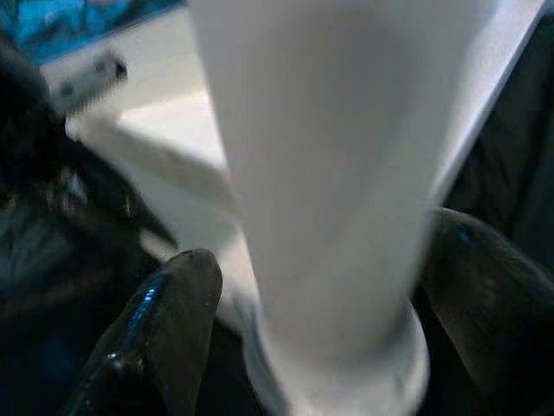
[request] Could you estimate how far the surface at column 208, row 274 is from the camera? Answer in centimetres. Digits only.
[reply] 8.6
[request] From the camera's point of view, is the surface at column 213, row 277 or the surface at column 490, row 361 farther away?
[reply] surface at column 213, row 277
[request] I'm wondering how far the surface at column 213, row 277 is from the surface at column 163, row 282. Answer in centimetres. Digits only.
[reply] 1.9
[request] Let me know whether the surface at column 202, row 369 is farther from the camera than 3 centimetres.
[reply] Yes.
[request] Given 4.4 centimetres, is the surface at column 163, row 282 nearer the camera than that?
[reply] No.
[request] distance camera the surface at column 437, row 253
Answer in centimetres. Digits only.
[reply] 7.2
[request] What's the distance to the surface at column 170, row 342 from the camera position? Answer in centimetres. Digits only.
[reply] 6.8
